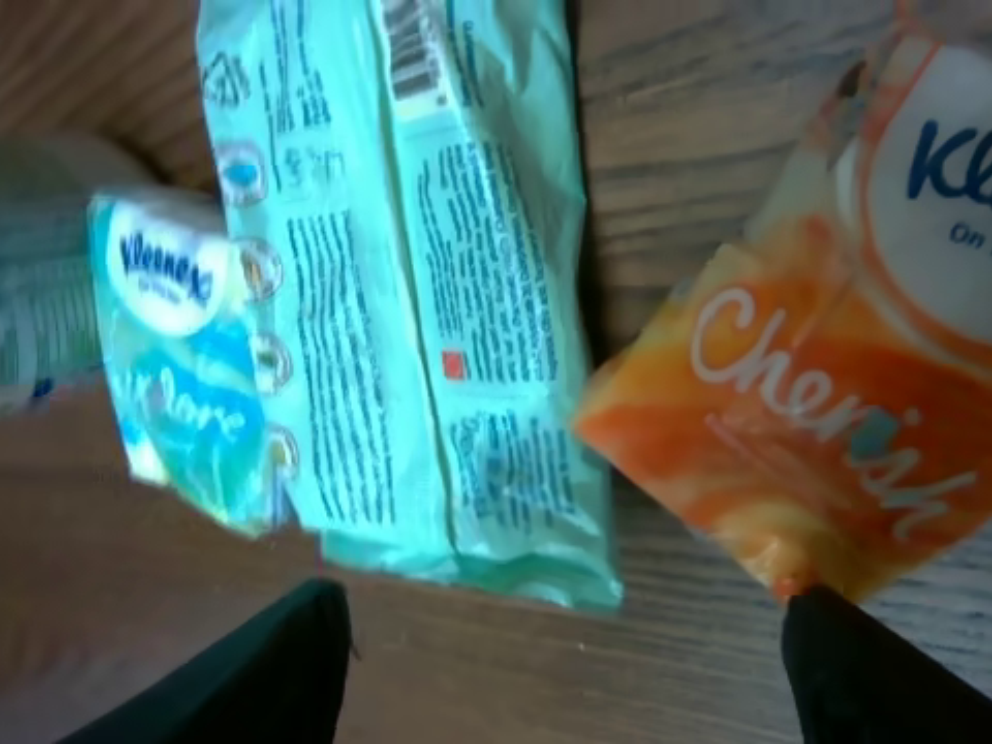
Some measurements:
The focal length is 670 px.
**Question:** Vertically, in the gripper's view, how far is the orange packet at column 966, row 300 from the jaws' center line?
[A] down by 4.6 cm [B] up by 4.6 cm
**Answer:** [B]

**Question:** sideways offset the orange packet vs gripper
[A] left by 4.7 cm [B] right by 4.7 cm
**Answer:** [B]

